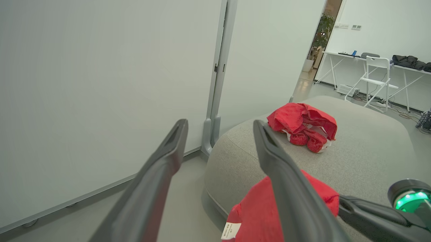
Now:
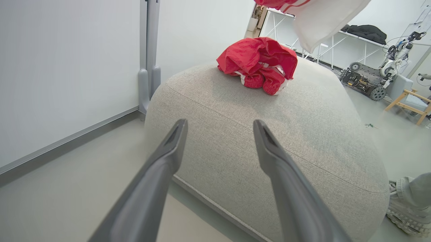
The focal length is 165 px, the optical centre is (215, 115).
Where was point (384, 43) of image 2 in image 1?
out of view
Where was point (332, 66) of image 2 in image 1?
[409, 108]
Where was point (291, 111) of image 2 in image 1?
[334, 169]
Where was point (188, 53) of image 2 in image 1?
[243, 103]
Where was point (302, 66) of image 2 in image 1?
[357, 118]
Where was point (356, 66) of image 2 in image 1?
out of view
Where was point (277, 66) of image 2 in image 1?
[321, 127]
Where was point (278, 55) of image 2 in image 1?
[319, 120]
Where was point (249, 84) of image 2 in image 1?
[294, 142]
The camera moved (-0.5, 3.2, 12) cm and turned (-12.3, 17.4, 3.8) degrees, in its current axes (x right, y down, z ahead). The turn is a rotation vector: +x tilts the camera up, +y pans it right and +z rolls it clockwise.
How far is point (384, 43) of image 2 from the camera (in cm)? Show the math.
Match in image 1: out of view, so can't triangulate
Depth by eye: about 243.6 cm
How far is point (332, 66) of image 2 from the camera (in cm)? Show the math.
Match in image 1: (409, 108)
Lens distortion: too large to triangulate
Depth by eye: about 315.3 cm
